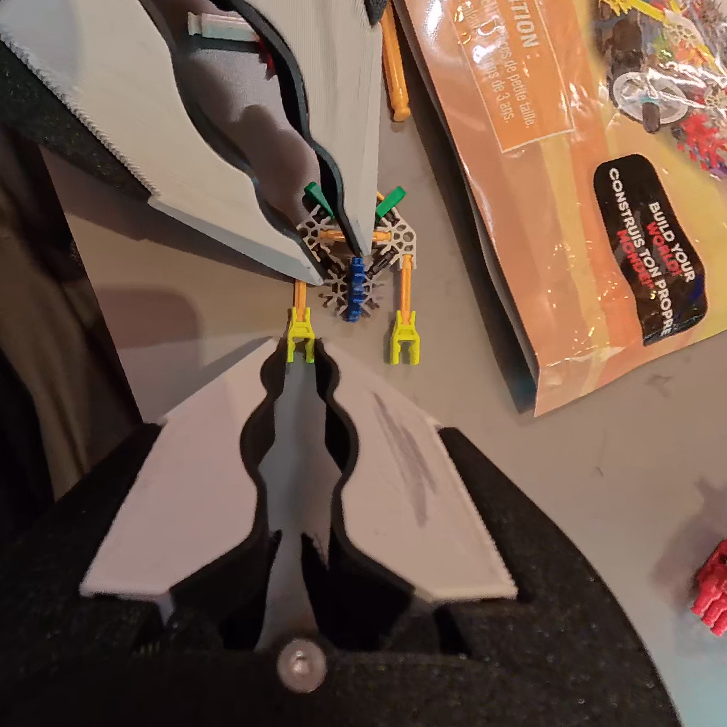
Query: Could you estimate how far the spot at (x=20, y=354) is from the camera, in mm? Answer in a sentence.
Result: That's 214 mm.
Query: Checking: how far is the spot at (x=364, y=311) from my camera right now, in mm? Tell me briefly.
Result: About 162 mm from the camera.
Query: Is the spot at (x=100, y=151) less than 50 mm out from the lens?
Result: Nope
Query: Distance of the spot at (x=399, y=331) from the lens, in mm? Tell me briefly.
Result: Roughly 160 mm from the viewpoint.
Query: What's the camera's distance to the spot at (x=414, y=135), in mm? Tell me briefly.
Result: About 174 mm.
